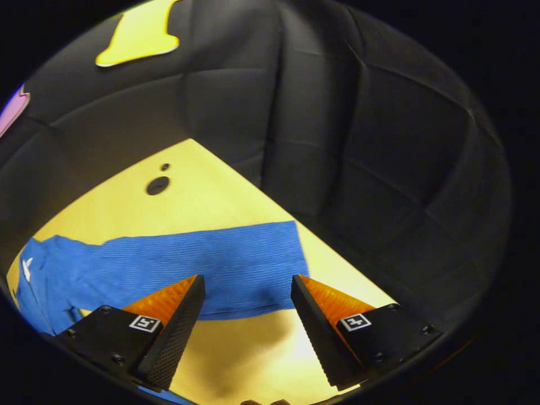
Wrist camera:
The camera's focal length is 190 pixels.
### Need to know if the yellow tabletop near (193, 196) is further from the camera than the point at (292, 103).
No.

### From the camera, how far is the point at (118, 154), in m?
Around 0.293 m.

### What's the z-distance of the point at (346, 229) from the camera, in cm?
Around 72.4 cm.

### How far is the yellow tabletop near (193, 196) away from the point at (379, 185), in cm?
Around 56.5 cm.

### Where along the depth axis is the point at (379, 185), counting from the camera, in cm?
Around 52.8 cm.

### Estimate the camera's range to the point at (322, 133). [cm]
Around 51.8 cm.

